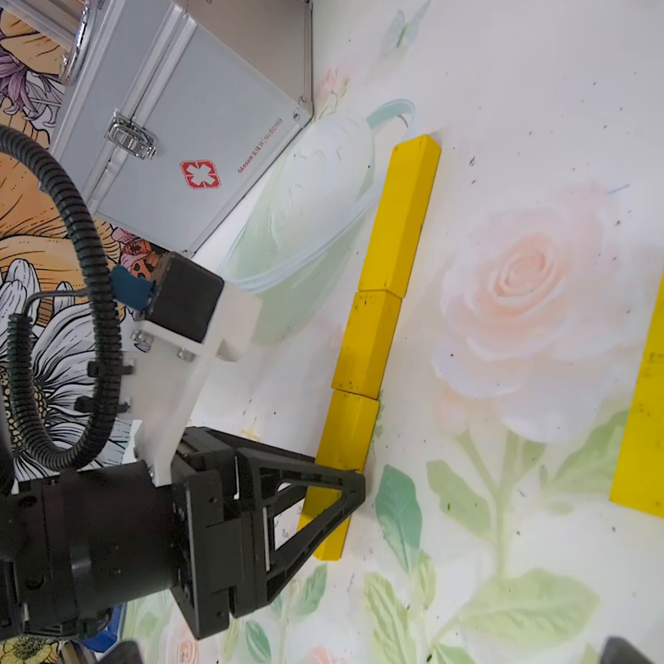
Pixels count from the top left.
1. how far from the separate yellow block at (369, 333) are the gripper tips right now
approx. 20.5 cm
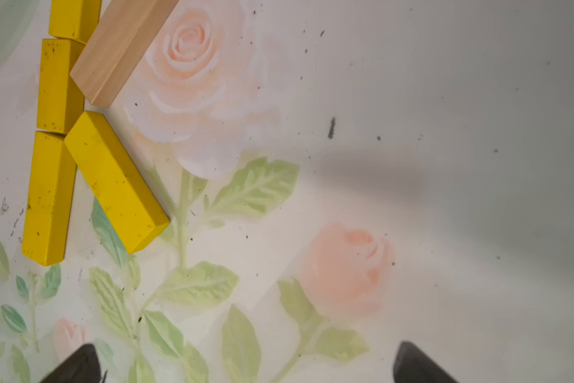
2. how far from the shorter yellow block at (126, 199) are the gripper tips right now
approx. 13.0 cm
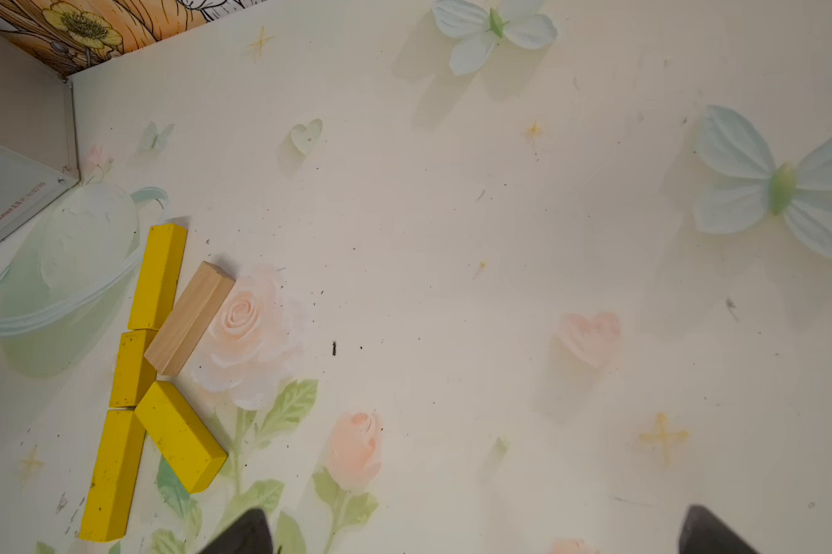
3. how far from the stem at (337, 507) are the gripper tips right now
approx. 23.1 cm
